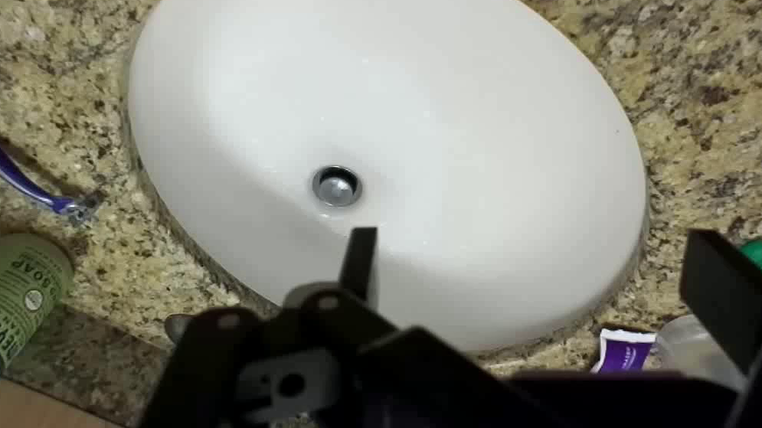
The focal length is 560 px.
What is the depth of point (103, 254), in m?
0.464
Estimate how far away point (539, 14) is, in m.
0.343
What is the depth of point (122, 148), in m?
0.410
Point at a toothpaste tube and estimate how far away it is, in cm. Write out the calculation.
Position in the image: (625, 345)
Endpoints: (599, 350), (647, 355)
Size in the image = √((647 − 599)² + (355 − 350)²) = 48 px
Actual size ≈ 4.2 cm
Distance from the camera = focal length × actual size / size in the image = 560 × 4.2 / 48 = 49.0 cm
